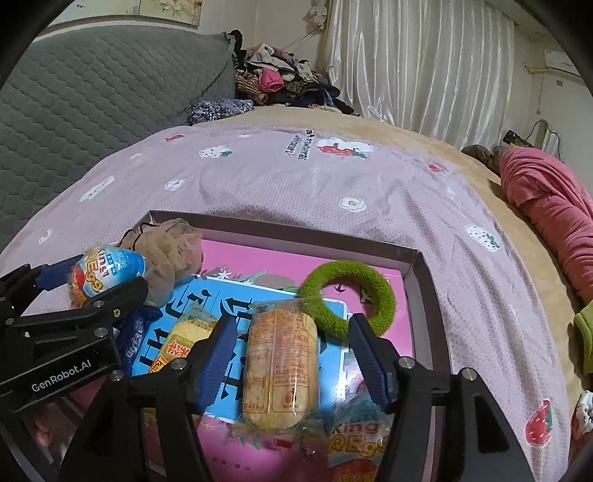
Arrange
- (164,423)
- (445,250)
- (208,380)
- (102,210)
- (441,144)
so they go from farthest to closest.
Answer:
1. (441,144)
2. (102,210)
3. (445,250)
4. (208,380)
5. (164,423)

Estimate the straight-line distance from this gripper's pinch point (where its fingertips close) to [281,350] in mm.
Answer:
20

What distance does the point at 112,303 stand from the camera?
97 millimetres

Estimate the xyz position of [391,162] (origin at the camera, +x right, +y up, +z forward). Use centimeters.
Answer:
(22.4, 22.2, 45.7)

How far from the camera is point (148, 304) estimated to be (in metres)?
0.161

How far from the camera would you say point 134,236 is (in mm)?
167

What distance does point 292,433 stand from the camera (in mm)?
97

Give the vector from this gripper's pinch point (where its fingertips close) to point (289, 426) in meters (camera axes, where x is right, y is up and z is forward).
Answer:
(-0.004, -0.054, -0.030)

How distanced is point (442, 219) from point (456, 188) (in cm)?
21.7

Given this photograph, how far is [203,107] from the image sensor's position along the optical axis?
839 millimetres

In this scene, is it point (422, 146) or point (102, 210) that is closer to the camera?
point (102, 210)

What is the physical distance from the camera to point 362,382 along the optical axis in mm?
143

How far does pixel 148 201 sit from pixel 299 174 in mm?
242

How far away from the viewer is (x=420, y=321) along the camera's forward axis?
172 millimetres

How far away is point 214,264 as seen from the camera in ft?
0.703

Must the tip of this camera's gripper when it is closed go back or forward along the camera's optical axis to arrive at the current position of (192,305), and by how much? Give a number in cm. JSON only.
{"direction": "forward", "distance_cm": 2.4}

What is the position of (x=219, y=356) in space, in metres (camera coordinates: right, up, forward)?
(-0.031, -0.041, 0.086)

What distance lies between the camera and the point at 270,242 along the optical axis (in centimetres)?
23.0

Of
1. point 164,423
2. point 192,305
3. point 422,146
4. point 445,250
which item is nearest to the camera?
point 164,423

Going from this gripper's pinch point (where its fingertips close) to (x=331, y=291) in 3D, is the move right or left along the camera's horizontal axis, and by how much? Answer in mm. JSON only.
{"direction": "right", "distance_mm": 32}

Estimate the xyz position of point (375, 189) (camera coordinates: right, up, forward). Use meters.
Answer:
(0.129, 0.111, 0.334)

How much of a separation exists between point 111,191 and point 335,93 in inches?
76.03

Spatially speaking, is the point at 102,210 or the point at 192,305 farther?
the point at 102,210

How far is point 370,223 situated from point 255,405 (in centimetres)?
23.3

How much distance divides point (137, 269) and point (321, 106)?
5.590 feet

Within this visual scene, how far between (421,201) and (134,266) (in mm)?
386

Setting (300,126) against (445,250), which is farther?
(300,126)
